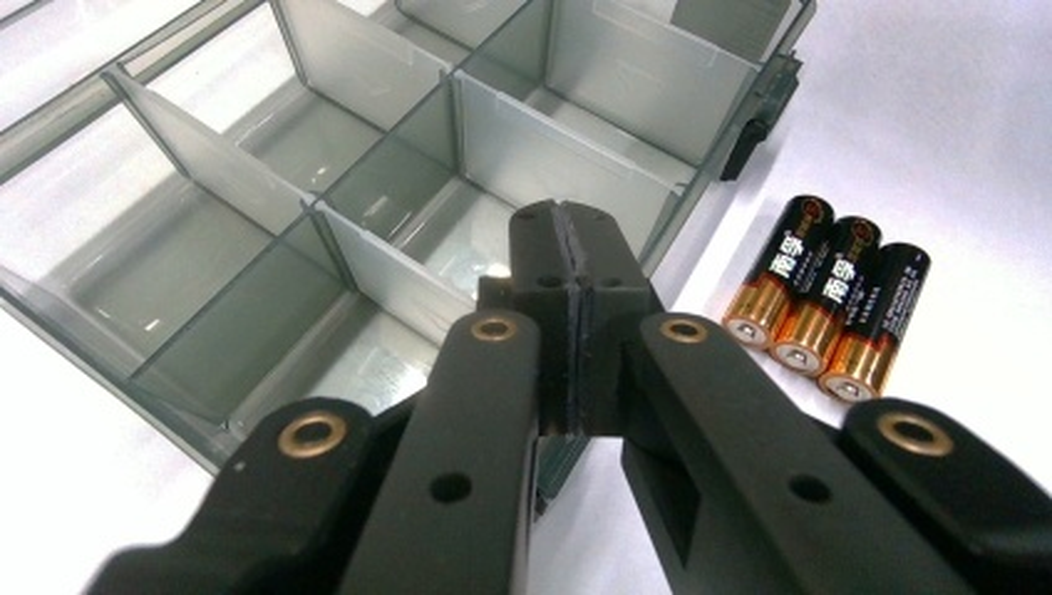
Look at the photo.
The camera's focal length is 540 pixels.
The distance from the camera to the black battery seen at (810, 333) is 14 cm.
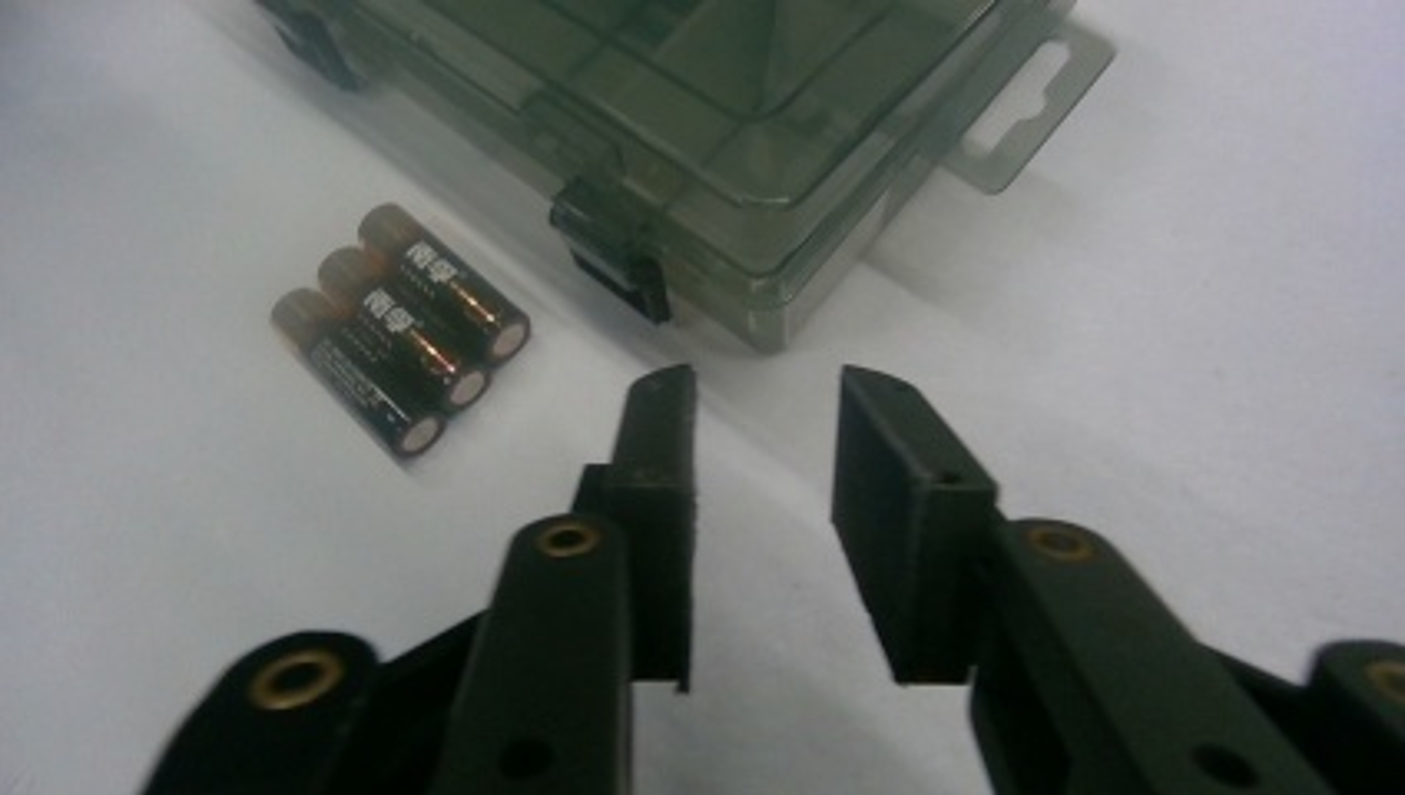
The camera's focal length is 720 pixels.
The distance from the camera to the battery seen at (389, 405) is 16 cm.
